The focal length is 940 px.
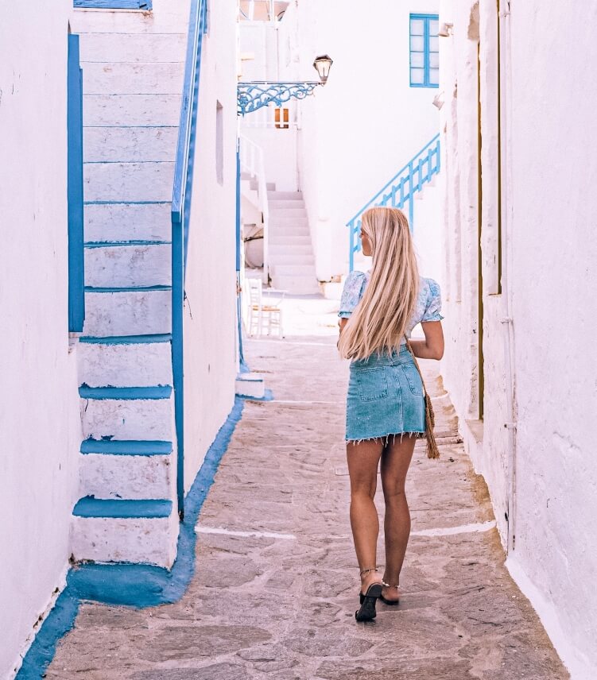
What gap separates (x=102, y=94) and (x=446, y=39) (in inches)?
164

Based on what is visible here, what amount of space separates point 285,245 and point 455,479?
1701 centimetres

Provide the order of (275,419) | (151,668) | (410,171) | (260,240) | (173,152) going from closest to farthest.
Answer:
(151,668) → (173,152) → (275,419) → (410,171) → (260,240)

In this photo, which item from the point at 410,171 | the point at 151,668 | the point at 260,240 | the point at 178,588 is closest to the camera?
the point at 151,668

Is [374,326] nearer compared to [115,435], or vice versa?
[374,326]

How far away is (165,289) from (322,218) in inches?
634

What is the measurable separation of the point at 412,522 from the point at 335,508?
1.78ft

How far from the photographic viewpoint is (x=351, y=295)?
4008 mm

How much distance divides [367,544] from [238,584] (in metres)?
0.81

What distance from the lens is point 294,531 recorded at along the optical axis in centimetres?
532

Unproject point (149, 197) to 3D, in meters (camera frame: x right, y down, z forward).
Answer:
(-0.99, -0.95, 6.21)

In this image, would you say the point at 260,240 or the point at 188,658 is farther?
the point at 260,240

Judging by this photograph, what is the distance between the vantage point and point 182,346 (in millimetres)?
5043

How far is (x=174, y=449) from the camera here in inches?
186

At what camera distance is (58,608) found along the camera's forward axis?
12.5 ft

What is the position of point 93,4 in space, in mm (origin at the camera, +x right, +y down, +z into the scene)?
(-1638, -2682, 7492)

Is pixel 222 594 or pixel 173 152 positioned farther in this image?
pixel 173 152

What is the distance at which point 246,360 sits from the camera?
12398 millimetres

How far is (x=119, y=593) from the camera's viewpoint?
4.11 m

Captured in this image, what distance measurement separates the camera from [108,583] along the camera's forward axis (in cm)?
414

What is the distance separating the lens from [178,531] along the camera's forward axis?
15.7 feet

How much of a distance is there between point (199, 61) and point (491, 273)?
2.40 m

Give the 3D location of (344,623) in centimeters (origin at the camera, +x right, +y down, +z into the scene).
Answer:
(19, 119, 394)
